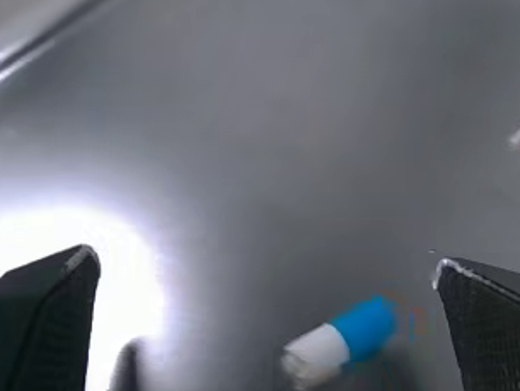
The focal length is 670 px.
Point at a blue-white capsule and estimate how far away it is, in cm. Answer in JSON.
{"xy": [360, 332], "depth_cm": 11.6}
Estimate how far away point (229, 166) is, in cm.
13.8
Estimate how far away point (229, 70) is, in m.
0.150
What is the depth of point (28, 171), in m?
0.137
